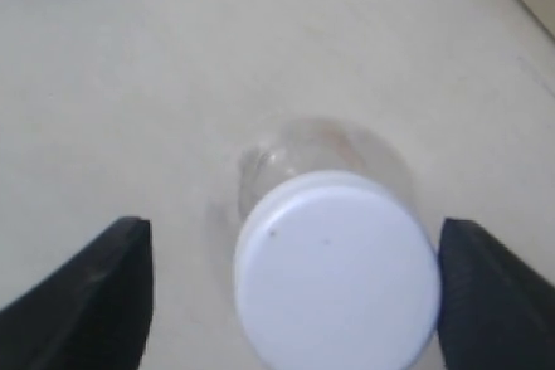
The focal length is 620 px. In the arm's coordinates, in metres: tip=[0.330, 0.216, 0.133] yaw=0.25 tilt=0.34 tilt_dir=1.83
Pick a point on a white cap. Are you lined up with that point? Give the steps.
White cap: at (337, 297)
Going straight down, the gripper lands at: (298, 261)
Error right in the image ~ 0.007 m
Error up in the image ~ -0.005 m
Image right, in the arm's axes = (cos(yaw), sin(yaw)) = (cos(0.25), sin(0.25)) = (0.969, 0.247)
Image up, in the arm's axes = (-sin(yaw), cos(yaw)) = (-0.247, 0.969)
Move = error right * image right + error up * image up = 0.007 * (0.969, 0.247) + (-0.005) * (-0.247, 0.969) = (0.008, -0.003) m
Target = tip + move = (0.330, 0.216) + (0.008, -0.003) = (0.338, 0.213) m
Distance to move = sqrt(0.008**2 + (-0.003)**2) = 0.009 m
Lined up (within 0.02 m)? 0.009 < 0.02, so yes
